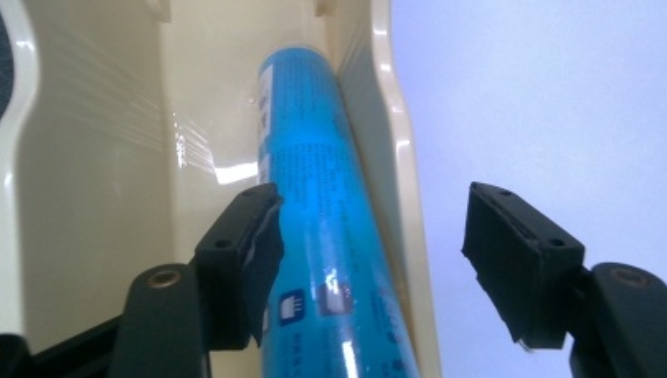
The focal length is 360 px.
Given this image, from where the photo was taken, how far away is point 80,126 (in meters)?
0.197

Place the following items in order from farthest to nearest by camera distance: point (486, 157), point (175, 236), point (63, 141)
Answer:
1. point (486, 157)
2. point (175, 236)
3. point (63, 141)

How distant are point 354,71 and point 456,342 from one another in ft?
0.812

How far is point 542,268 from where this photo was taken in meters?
0.071

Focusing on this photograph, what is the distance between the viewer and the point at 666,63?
342 mm

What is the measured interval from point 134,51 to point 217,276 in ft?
0.809

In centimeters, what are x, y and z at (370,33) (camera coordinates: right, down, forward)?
(1.8, -7.3, 16.7)

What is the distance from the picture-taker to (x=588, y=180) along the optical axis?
1.079 feet

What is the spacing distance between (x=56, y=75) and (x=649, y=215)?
47.4cm

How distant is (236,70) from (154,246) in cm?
15.5

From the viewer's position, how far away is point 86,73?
0.204 meters

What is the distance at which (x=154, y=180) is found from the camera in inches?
10.53

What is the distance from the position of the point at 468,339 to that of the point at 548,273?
277 millimetres

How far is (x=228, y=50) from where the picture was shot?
300 millimetres

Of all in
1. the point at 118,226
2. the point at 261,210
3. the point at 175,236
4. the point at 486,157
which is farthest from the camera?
the point at 486,157

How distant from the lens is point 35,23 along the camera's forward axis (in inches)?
6.73

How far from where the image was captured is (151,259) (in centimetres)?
25.5

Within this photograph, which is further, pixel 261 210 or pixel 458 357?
pixel 458 357

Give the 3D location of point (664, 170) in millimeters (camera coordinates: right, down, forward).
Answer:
(318, -17, 337)

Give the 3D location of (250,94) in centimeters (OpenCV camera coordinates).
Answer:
(-6.9, -7.9, 30.0)

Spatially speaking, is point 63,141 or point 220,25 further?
point 220,25

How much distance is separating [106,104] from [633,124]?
44.2cm

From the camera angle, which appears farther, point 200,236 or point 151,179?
point 200,236
